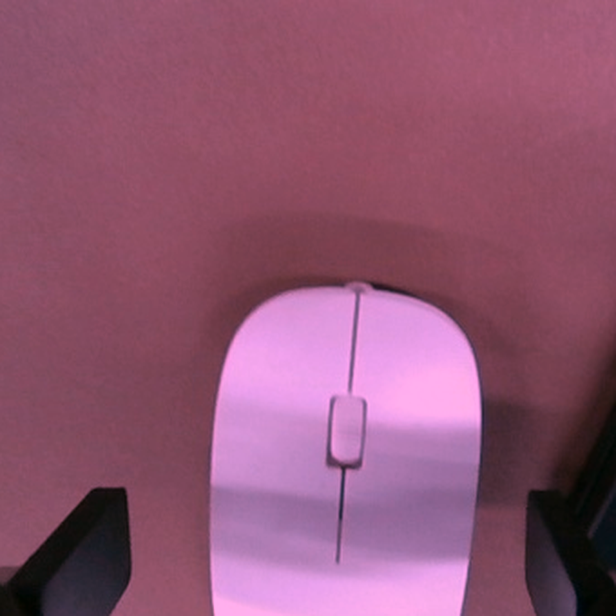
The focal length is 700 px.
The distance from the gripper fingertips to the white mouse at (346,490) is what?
0.029 meters.
